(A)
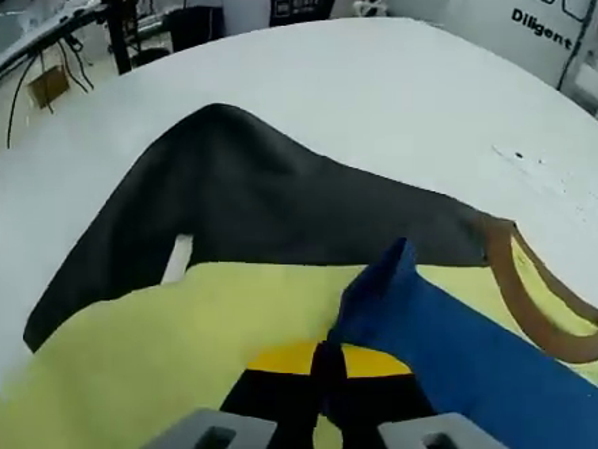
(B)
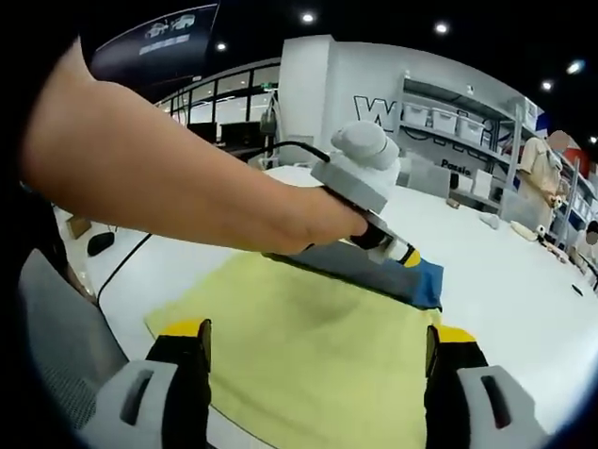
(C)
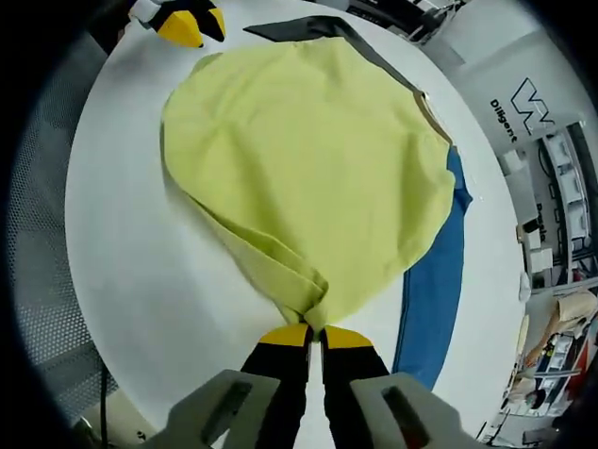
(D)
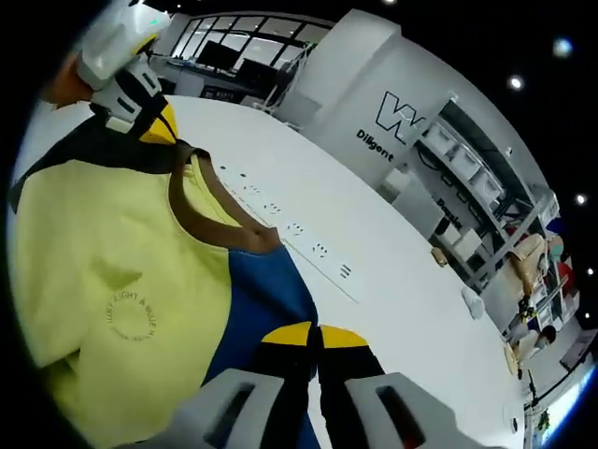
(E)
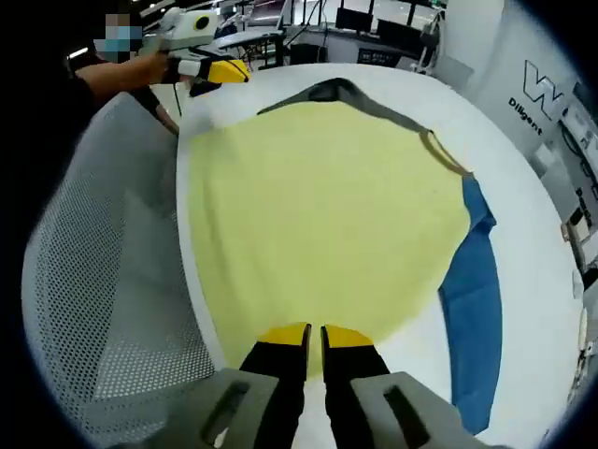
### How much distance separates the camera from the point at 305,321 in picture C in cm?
about 11.6cm

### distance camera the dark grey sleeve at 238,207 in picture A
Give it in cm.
about 16.8cm

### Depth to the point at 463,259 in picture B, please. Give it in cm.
about 36.2cm

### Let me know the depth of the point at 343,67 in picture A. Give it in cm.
about 33.2cm

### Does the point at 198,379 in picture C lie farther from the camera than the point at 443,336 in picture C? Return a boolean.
false

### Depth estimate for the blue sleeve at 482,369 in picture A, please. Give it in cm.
about 10.7cm

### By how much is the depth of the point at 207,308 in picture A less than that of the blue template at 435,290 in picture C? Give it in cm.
3.2cm

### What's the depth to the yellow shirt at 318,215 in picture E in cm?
about 20.6cm

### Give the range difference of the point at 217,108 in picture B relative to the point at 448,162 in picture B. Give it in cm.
about 159.1cm

